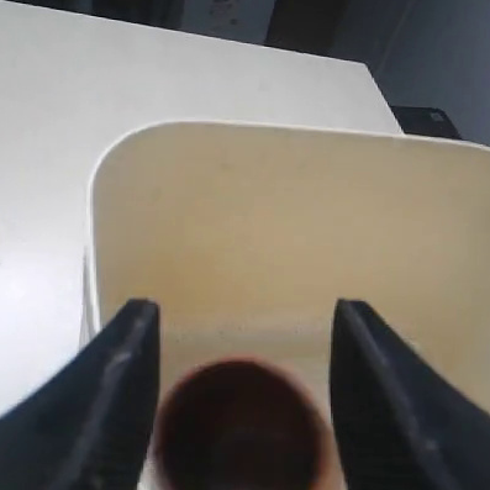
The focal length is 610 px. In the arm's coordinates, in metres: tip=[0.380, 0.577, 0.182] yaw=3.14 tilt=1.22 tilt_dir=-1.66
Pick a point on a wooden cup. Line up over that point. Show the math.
Wooden cup: pixel (246, 427)
Going straight down, the gripper lands: below the picture
Offset right in the picture: about 0.049 m
Offset up in the picture: about 0.082 m
Picture right, in the arm's axes = (cos(yaw), sin(yaw)) = (cos(3.14), sin(3.14)) = (-1.000, 0.002)
Picture up, in the arm's axes = (-sin(yaw), cos(yaw)) = (-0.002, -1.000)
Move = offset right * picture right + offset up * picture up = 0.049 * (-1.000, 0.002) + 0.082 * (-0.002, -1.000) = (-0.049, -0.082) m
Goal = tip + move = (0.380, 0.577) + (-0.049, -0.082) = (0.331, 0.495) m
Distance to move = sqrt((-0.049)^2 + (-0.082)^2) = 0.096 m
Lined up before moving (within 0.02 m)? 0.096 >= 0.02, so no
